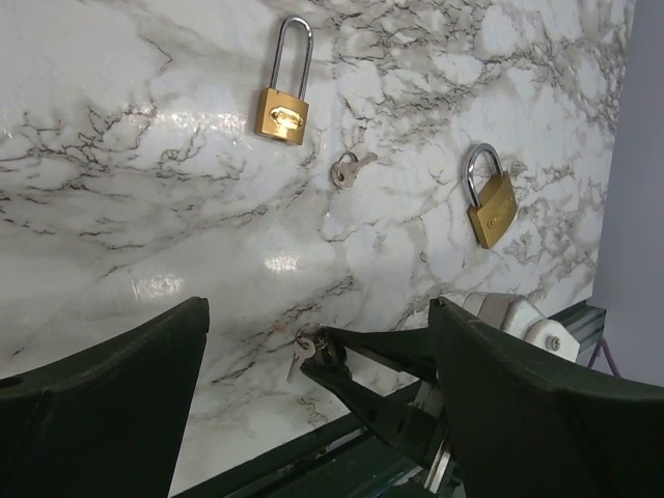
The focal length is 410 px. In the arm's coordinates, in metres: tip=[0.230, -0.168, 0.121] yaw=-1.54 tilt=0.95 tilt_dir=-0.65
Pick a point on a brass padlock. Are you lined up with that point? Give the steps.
Brass padlock: at (492, 213)
Where the gripper would land if it went straight down: (195, 259)
Error right in the picture ≈ 0.294 m
Error up in the picture ≈ 0.009 m
Picture right, in the arm's axes = (cos(yaw), sin(yaw)) = (cos(-1.54), sin(-1.54)) = (0.031, -1.000)
Picture up, in the arm's axes = (-sin(yaw), cos(yaw)) = (1.000, 0.031)
Move = error right × picture right + error up × picture up = 0.294 × (0.031, -1.000) + 0.009 × (1.000, 0.031) = (0.018, -0.294) m
New position = tip + move = (0.230, -0.168) + (0.018, -0.294) = (0.248, -0.462) m
Length of the move = √(0.018² + (-0.294)²) = 0.295 m
Lined up (within 0.02 m)? 0.295 ≥ 0.02, so no
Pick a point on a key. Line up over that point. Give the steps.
Key: at (344, 171)
Where the gripper would land if it went straight down: (195, 259)
Error right in the picture ≈ 0.109 m
Error up in the picture ≈ 0.049 m
Picture right, in the arm's axes = (cos(yaw), sin(yaw)) = (cos(-1.54), sin(-1.54)) = (0.031, -1.000)
Picture up, in the arm's axes = (-sin(yaw), cos(yaw)) = (1.000, 0.031)
Move = error right × picture right + error up × picture up = 0.109 × (0.031, -1.000) + 0.049 × (1.000, 0.031) = (0.052, -0.107) m
New position = tip + move = (0.230, -0.168) + (0.052, -0.107) = (0.282, -0.275) m
Length of the move = √(0.052² + (-0.107)²) = 0.119 m
Lined up already (within 0.02 m)? 0.119 ≥ 0.02, so no
